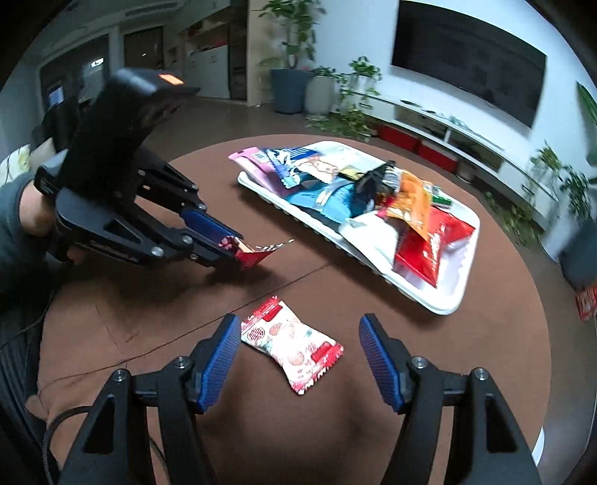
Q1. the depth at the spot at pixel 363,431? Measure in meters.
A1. about 0.116m

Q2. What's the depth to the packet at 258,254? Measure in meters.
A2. about 0.164m

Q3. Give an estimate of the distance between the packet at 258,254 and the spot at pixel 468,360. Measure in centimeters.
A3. about 20.2cm

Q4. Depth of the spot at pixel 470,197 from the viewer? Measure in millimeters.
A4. about 335mm

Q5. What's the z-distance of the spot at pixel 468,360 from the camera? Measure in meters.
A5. about 0.145m

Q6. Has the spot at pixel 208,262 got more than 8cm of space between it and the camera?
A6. yes

